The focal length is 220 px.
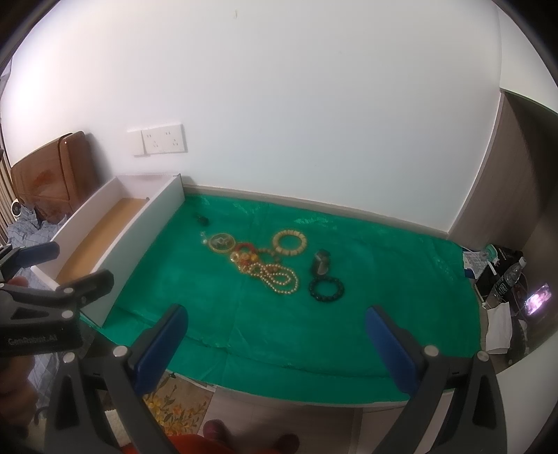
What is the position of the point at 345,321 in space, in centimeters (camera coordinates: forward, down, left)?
(38.9, 15.9, -14.0)

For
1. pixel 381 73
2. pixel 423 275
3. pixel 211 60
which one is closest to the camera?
pixel 381 73

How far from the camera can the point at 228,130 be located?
50.6 centimetres

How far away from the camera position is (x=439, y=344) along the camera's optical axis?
13.05 inches

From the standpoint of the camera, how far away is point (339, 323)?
0.385 m

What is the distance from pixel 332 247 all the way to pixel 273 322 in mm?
249

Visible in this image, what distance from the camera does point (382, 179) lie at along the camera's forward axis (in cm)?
51.2

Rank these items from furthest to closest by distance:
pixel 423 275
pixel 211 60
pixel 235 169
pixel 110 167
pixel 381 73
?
pixel 110 167, pixel 235 169, pixel 423 275, pixel 211 60, pixel 381 73

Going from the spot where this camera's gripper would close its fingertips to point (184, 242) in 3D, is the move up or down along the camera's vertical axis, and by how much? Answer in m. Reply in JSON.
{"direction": "up", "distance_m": 0.030}

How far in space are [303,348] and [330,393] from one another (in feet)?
0.324

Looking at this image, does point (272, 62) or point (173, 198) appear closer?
point (272, 62)

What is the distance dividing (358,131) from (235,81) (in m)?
0.323

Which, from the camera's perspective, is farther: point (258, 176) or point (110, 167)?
point (110, 167)

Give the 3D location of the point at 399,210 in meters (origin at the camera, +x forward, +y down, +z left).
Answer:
(0.557, -0.089, -0.368)

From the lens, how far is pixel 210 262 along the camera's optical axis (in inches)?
19.02

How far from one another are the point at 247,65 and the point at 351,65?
0.790 ft

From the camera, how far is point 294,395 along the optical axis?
0.947ft

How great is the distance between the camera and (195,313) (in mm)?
388

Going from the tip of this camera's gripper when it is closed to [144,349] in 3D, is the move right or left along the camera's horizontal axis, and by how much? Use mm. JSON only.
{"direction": "left", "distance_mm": 54}

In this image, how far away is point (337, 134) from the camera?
0.464m

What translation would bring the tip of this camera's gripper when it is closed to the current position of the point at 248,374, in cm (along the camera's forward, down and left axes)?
(18.3, 19.1, 4.7)

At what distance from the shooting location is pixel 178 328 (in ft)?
0.320

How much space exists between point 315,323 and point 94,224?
2.457ft

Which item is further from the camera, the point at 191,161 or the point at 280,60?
the point at 191,161

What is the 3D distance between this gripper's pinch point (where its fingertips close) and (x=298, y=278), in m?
0.338

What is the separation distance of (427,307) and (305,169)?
0.470 meters

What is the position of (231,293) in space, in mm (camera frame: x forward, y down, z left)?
(428, 108, 89)
